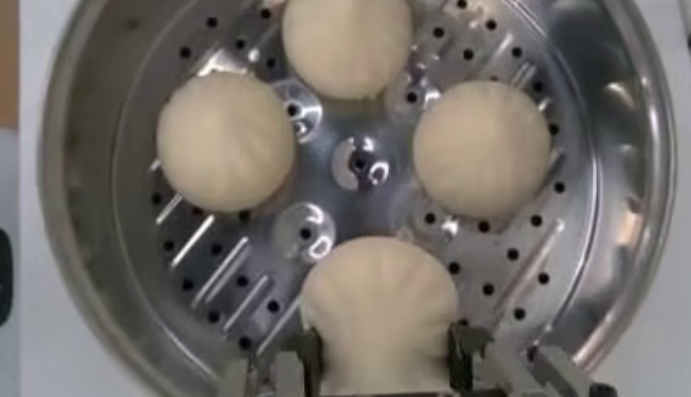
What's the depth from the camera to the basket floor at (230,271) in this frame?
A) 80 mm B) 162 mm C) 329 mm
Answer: C
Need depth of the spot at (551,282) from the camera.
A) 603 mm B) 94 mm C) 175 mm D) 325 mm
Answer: D
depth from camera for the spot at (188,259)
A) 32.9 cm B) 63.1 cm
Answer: A
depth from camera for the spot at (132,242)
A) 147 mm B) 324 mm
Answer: B
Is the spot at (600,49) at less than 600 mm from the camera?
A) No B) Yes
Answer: B
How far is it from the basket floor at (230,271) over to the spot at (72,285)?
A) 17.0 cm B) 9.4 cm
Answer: B
